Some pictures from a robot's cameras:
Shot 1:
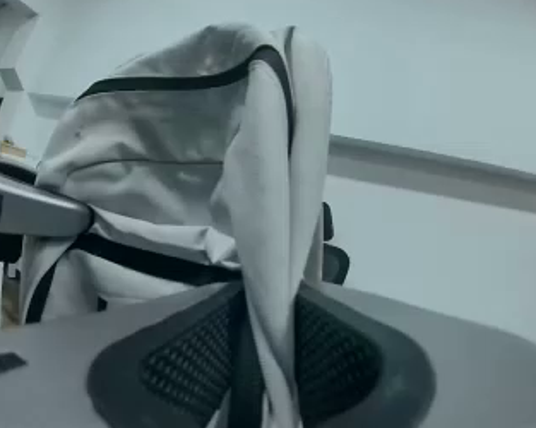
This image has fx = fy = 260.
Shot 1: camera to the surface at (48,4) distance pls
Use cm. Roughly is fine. 114 centimeters
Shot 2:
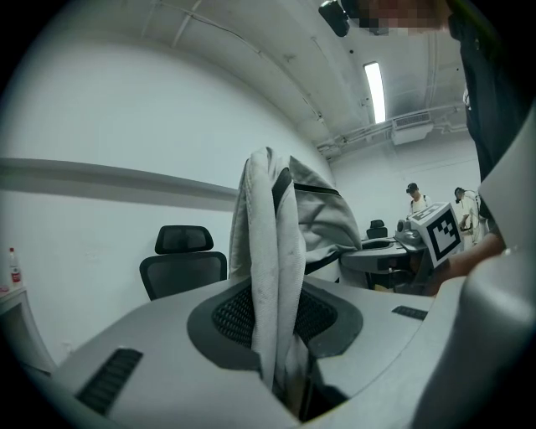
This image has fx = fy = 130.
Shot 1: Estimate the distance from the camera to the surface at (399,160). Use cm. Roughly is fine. 107 centimeters
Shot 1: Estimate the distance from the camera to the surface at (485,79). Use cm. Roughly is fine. 84 centimeters
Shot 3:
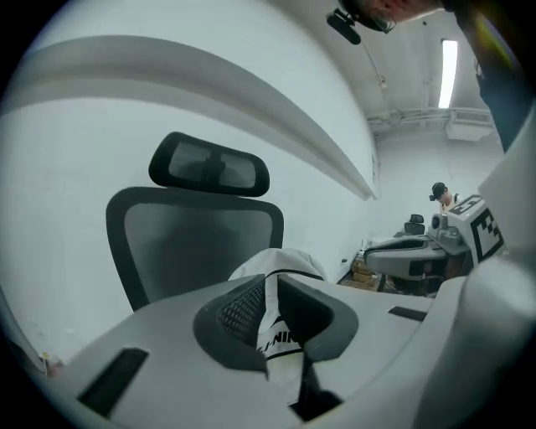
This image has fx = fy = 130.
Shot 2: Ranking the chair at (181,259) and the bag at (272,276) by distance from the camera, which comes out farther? the chair
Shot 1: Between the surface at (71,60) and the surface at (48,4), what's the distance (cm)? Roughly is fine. 60 centimeters
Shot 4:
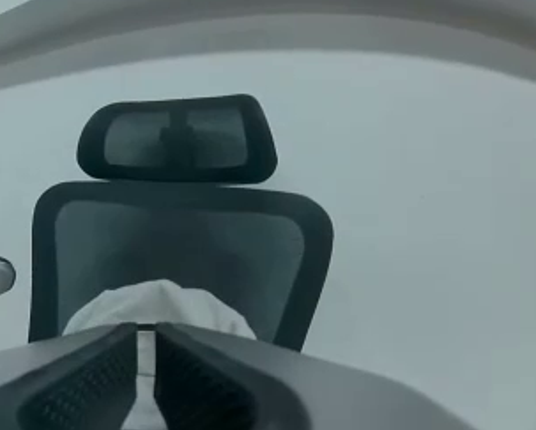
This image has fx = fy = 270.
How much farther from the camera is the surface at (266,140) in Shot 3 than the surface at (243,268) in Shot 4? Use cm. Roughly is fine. 11 centimeters
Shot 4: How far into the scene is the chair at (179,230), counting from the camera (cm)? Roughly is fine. 43 centimeters
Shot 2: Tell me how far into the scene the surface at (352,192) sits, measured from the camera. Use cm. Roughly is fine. 263 centimeters
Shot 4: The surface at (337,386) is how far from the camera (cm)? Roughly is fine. 7 centimeters
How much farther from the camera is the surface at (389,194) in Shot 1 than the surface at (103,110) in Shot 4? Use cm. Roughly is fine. 67 centimeters
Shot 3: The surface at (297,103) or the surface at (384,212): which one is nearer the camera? the surface at (297,103)
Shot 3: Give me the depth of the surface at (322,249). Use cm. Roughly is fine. 91 centimeters
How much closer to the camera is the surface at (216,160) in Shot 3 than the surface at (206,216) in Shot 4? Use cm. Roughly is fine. 8 centimeters
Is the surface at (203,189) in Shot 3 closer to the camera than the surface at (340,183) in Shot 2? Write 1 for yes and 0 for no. 1
